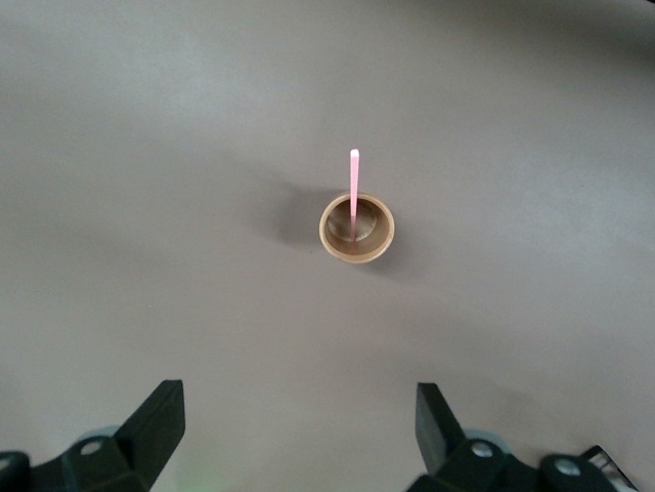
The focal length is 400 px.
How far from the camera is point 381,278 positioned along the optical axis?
1.903ft

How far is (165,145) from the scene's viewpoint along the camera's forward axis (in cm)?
55.1

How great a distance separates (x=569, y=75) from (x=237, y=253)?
0.52 metres

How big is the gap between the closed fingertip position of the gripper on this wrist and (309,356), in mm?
453

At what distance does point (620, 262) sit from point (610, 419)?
25.1 cm

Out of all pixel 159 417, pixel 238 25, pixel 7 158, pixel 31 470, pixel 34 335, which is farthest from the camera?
pixel 34 335

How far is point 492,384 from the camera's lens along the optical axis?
0.61 m

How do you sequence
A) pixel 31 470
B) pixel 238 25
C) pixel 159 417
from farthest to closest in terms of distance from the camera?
pixel 238 25 → pixel 159 417 → pixel 31 470

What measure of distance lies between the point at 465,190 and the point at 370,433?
1.316ft

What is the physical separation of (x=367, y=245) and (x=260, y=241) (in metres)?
0.16

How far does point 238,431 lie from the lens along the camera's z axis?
630mm

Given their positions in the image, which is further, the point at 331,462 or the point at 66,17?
the point at 331,462

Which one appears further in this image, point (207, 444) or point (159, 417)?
point (207, 444)

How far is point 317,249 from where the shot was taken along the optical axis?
574mm

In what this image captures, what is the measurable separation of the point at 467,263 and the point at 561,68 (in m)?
0.29

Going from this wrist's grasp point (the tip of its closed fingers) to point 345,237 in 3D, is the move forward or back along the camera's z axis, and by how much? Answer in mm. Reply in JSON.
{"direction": "forward", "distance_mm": 395}

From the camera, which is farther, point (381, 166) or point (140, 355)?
point (140, 355)

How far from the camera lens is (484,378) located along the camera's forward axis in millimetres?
605

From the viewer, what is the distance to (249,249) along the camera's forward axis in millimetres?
576

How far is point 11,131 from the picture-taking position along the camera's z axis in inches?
21.70

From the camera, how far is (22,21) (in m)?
0.53

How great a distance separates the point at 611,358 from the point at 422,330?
0.29 meters

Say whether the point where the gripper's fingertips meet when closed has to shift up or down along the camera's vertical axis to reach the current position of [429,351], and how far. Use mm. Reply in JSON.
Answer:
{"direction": "down", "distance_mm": 97}

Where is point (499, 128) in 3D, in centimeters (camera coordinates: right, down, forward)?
(23.2, -16.3, 53.9)

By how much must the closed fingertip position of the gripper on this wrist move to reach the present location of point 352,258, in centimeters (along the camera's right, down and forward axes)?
(3.6, -4.7, 28.6)

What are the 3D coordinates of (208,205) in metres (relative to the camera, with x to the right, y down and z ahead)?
(-0.174, -0.060, 0.565)

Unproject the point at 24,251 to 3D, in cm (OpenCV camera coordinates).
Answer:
(-45.5, 0.6, 58.3)
